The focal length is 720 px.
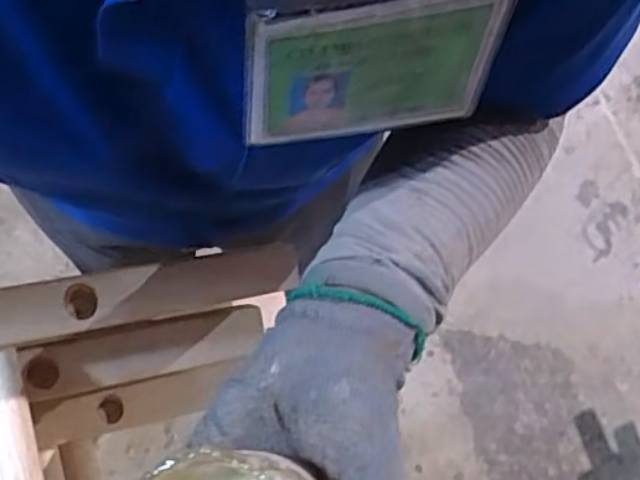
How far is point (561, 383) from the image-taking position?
4.849 ft

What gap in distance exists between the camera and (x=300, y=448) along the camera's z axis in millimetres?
294

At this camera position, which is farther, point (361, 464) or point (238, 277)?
point (238, 277)

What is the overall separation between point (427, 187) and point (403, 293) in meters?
0.067

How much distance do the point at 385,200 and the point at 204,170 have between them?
0.091 m

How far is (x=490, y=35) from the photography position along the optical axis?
30.5 cm

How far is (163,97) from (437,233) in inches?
5.66

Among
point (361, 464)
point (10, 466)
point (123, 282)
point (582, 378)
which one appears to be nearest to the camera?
point (361, 464)

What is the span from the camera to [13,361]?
0.367m

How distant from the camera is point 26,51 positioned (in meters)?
0.261

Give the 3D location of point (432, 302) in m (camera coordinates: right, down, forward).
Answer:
(0.048, 0.028, 0.332)

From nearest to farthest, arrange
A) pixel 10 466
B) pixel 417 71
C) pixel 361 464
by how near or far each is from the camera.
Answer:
pixel 361 464 < pixel 417 71 < pixel 10 466

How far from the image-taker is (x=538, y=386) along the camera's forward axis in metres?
1.466

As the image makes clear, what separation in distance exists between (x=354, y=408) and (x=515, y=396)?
4.132 feet

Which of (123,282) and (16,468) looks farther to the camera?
(123,282)

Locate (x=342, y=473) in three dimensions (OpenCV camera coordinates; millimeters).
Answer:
(8, 88, 270)

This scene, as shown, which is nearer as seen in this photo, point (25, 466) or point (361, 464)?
point (361, 464)

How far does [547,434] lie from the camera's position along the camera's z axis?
1.445m

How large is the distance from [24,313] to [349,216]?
178 millimetres

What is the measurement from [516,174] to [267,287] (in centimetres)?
16.2

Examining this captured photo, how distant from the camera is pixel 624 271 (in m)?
1.644

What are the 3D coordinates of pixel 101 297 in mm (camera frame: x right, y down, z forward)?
(-125, 32, 395)

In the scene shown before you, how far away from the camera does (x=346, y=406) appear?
0.916 feet
